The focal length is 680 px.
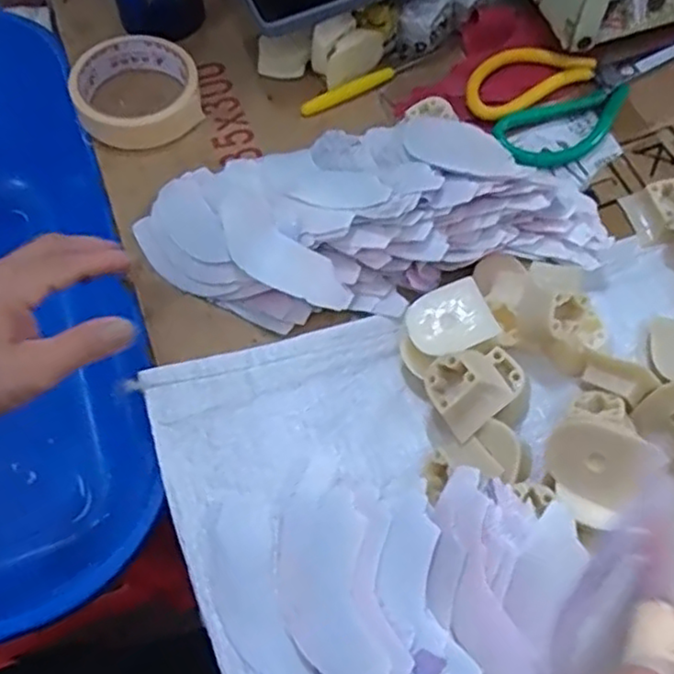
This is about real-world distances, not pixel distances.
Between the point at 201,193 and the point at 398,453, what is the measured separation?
22.0 centimetres

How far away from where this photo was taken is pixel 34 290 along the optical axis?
364 mm

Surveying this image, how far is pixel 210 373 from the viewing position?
1.386 feet

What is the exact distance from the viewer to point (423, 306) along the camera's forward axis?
410 millimetres

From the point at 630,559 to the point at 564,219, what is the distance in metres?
0.219

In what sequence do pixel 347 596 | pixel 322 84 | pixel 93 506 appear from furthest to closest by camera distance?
pixel 93 506, pixel 322 84, pixel 347 596

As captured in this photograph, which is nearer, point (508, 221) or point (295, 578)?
point (295, 578)

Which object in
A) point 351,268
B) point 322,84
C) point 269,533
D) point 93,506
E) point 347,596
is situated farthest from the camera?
point 93,506

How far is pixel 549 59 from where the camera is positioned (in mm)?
521

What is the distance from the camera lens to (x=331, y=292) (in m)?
0.433

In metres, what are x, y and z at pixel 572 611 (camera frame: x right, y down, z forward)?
(0.094, 0.109, 0.270)

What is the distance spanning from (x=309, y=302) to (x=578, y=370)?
0.559 feet

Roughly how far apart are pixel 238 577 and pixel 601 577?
0.197m

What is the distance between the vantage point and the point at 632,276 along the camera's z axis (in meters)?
0.459

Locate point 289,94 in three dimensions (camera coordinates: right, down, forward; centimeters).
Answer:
(-3.7, -19.1, 54.0)

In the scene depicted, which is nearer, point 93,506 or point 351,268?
point 351,268

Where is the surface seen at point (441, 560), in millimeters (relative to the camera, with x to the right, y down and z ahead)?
(52, 112, 340)

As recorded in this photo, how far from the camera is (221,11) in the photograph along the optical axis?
576 mm

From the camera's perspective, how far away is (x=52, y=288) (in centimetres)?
37.5

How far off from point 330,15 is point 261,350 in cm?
25.2

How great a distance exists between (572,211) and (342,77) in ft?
0.710

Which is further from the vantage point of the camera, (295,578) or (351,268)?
(351,268)

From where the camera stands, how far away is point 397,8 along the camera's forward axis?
0.521 meters
